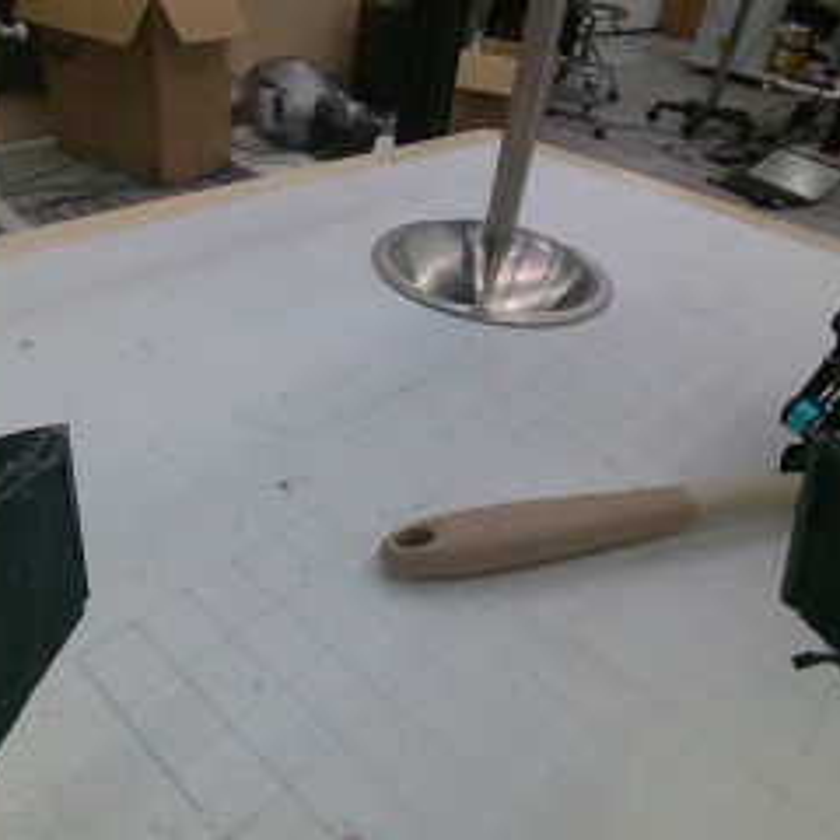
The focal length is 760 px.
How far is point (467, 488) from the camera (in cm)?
30.1
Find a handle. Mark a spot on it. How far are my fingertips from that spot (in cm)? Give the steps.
Where the fingertips would meet: pixel (426, 462), depth ≈ 11.2 cm
Handle: pixel (544, 526), depth ≈ 26.2 cm
Forward = object depth − fingertip depth = 26.2 − 11.2 = 15.0 cm
Right of the fingertips ≈ 5.5 cm
Down from the fingertips ≈ 3.1 cm
Straight-line distance = √(forward² + right² + down²) = √(15.0² + 5.5² + 3.1²) = 16.3 cm
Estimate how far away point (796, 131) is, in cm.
339.0
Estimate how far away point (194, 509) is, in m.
0.274
